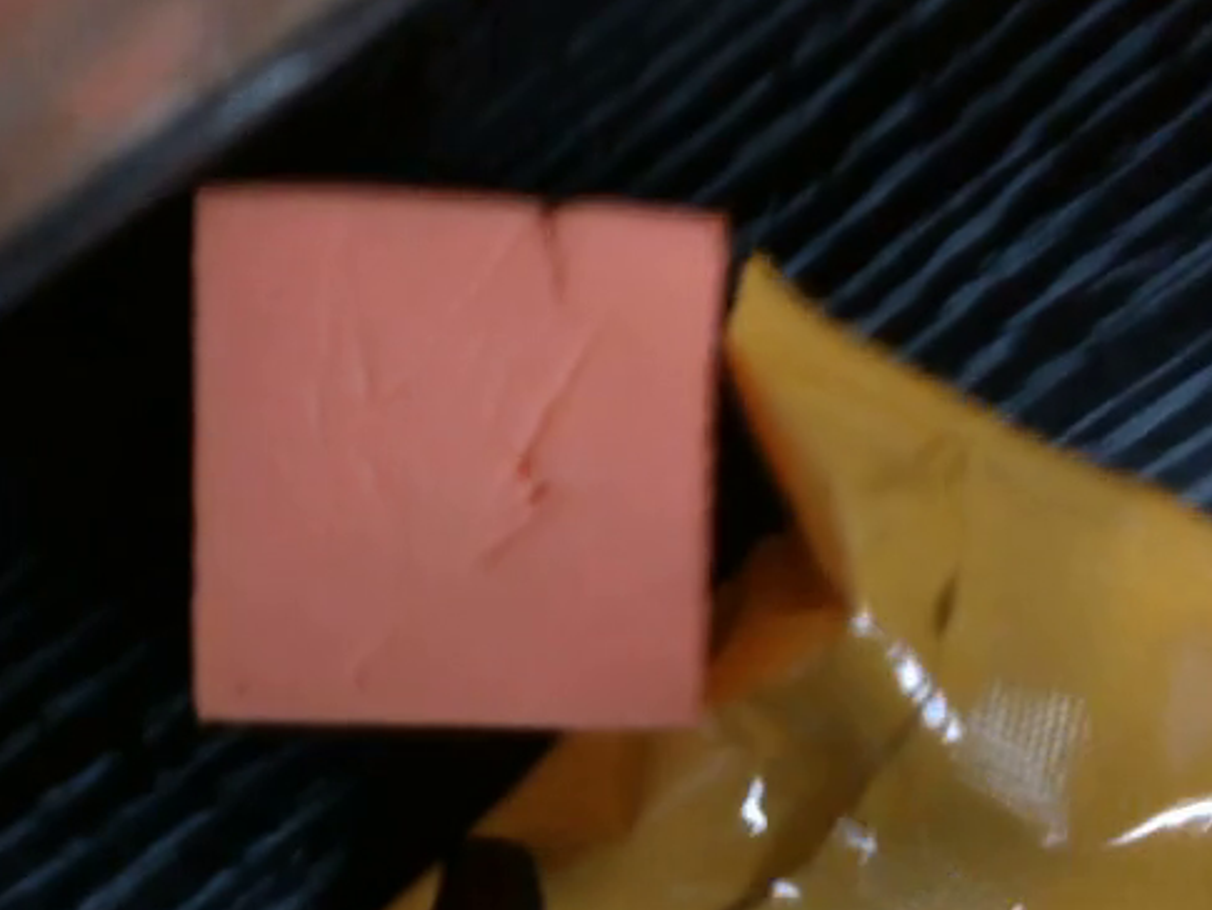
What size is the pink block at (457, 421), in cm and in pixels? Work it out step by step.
Actual size ~ 3.9 cm
Endpoints: (452, 724), (462, 197)
Size in the image = sqrt((462 - 452)**2 + (724 - 197)**2) = 527 px
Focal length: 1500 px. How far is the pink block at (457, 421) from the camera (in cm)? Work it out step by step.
Depth = focal length * actual size / size in the image = 1500 * 3.9 / 527 = 11.1 cm
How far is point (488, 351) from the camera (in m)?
0.111
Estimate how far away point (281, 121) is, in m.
0.140
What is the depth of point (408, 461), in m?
0.112
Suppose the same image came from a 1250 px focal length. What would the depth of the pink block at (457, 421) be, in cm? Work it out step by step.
Depth = focal length * actual size / size in the image = 1250 * 3.9 / 527 = 9.3 cm
